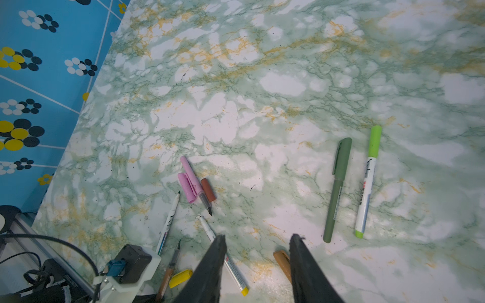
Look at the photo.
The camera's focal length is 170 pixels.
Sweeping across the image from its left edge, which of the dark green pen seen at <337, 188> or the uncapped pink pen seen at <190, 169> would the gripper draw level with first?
The uncapped pink pen

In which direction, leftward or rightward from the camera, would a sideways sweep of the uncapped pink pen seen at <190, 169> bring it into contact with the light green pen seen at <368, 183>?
Rightward

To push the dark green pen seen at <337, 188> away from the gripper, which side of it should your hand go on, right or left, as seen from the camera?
Left

